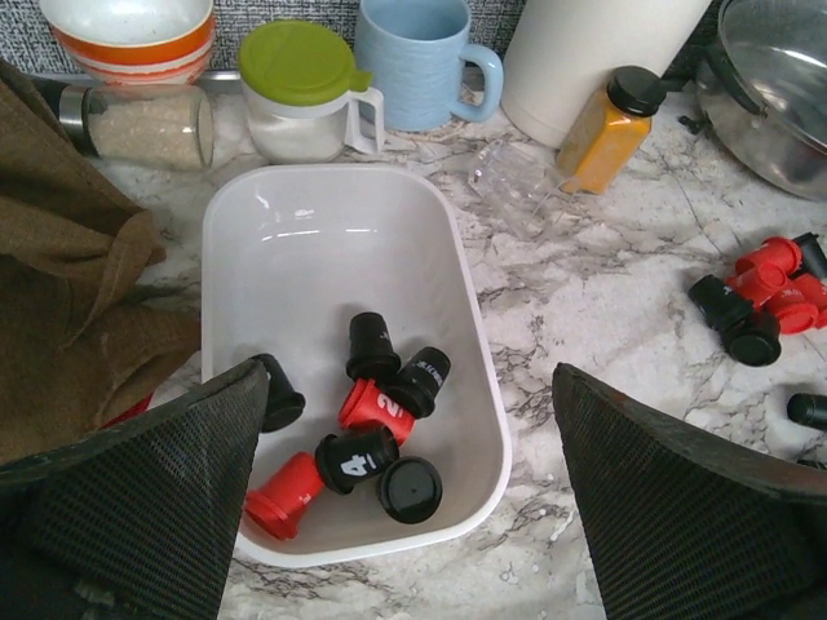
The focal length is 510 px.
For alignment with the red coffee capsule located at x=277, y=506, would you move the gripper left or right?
left
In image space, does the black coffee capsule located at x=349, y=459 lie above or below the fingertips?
below
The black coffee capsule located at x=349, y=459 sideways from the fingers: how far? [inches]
left 1.2
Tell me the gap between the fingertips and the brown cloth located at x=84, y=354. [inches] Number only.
9.8
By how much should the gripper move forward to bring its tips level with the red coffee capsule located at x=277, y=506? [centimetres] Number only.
1.0
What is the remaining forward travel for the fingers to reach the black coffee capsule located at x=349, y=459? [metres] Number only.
0.037
